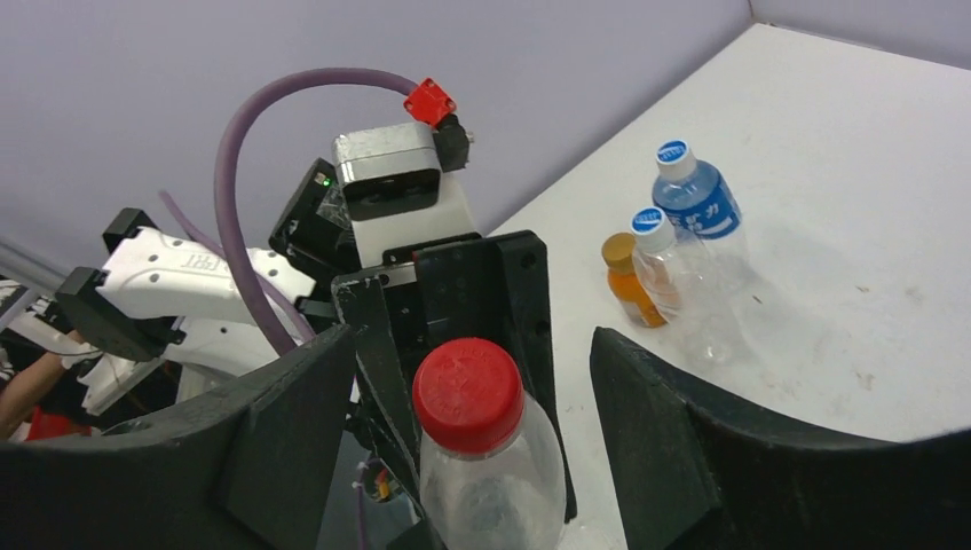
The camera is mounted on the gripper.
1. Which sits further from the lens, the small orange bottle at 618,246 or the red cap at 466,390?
From the camera's viewpoint, the farther of the red cap at 466,390 and the small orange bottle at 618,246 is the small orange bottle.
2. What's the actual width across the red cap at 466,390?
The real-world width of the red cap at 466,390 is close to 32mm.
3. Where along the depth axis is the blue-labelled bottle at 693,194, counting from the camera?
The image puts the blue-labelled bottle at 693,194 at a depth of 447mm.
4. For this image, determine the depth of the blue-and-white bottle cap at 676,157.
The blue-and-white bottle cap at 676,157 is at a depth of 428mm.
